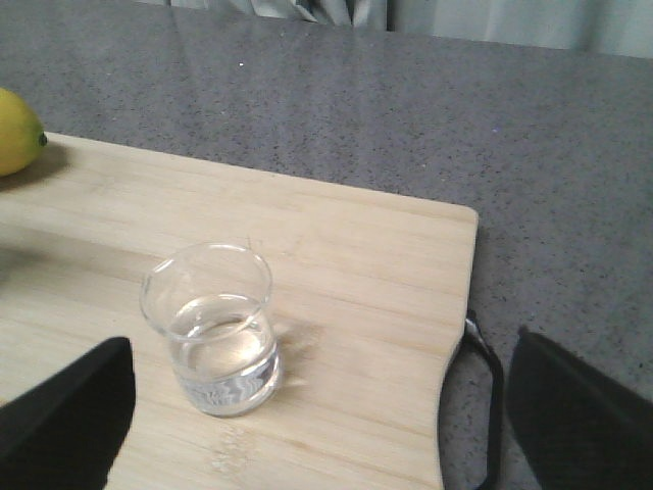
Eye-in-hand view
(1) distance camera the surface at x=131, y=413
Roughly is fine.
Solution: 11 cm
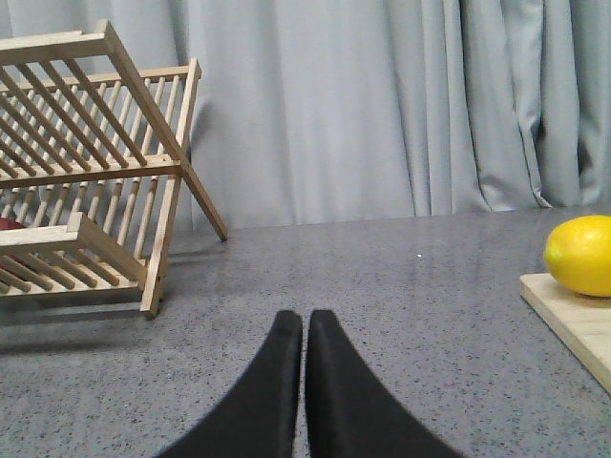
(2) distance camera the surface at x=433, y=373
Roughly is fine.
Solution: 33 cm
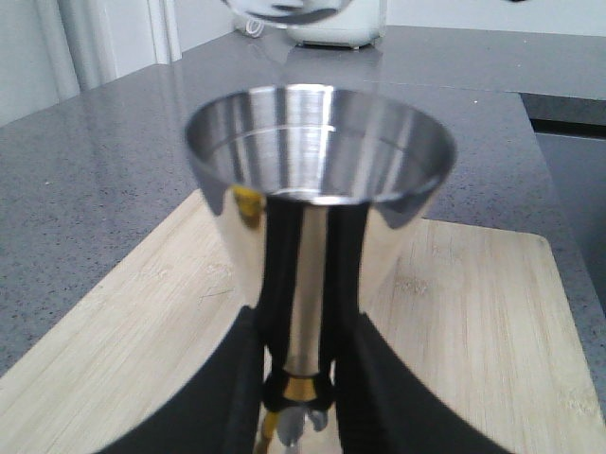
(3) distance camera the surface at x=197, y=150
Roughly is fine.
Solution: 9 cm
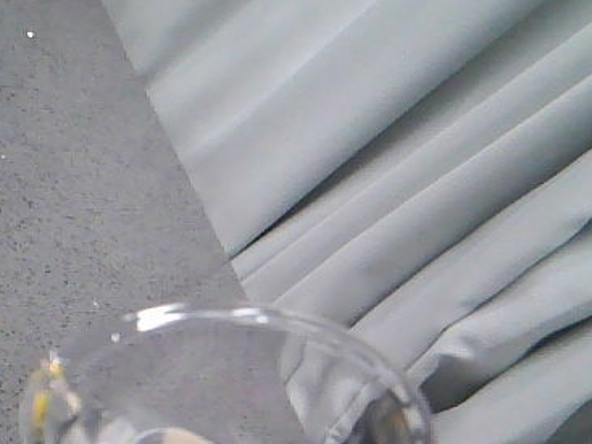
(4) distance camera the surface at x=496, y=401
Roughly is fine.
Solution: 54 cm
